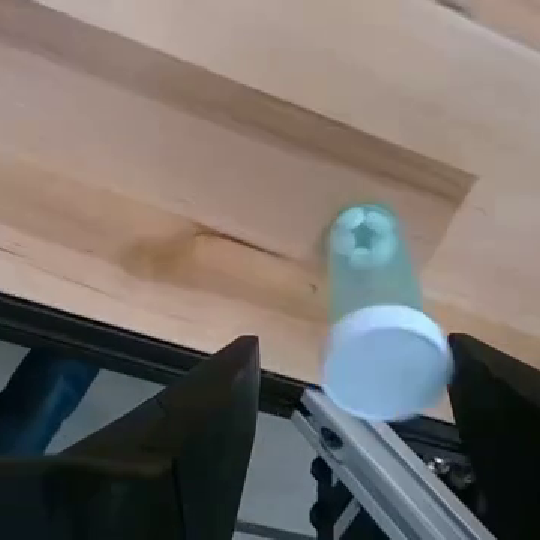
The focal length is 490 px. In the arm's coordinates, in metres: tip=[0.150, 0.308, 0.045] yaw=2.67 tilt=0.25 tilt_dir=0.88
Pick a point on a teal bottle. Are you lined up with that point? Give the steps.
Teal bottle: pixel (366, 261)
Spot straight below the gripper: (359, 352)
Gap right in the image ≈ 0.002 m
Gap up in the image ≈ 0.007 m
Image right, in the arm's axes = (cos(yaw), sin(yaw)) = (cos(2.67), sin(2.67)) = (-0.891, 0.454)
Image up, in the arm's axes = (-sin(yaw), cos(yaw)) = (-0.454, -0.891)
Move = gap right · image right + gap up · image up = 0.002 · (-0.891, 0.454) + 0.007 · (-0.454, -0.891) = (-0.005, -0.005) m
New position = tip + move = (0.150, 0.308) + (-0.005, -0.005) = (0.145, 0.303) m
Distance to move = √((-0.005)² + (-0.005)²) = 0.007 m
Lined up (within 0.02 m)? 0.007 < 0.02, so yes
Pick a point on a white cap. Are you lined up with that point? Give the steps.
White cap: pixel (386, 360)
Spot straight below the gripper: (359, 352)
Gap right in the image ≈ 0.004 m
Gap up in the image ≈ 0.008 m
Image right, in the arm's axes = (cos(yaw), sin(yaw)) = (cos(2.67), sin(2.67)) = (-0.891, 0.454)
Image up, in the arm's axes = (-sin(yaw), cos(yaw)) = (-0.454, -0.891)
Move = gap right · image right + gap up · image up = 0.004 · (-0.891, 0.454) + 0.008 · (-0.454, -0.891) = (-0.007, -0.005) m
New position = tip + move = (0.150, 0.308) + (-0.007, -0.005) = (0.143, 0.303) m
Distance to move = √((-0.007)² + (-0.005)²) = 0.009 m
Lined up (within 0.02 m)? 0.009 < 0.02, so yes
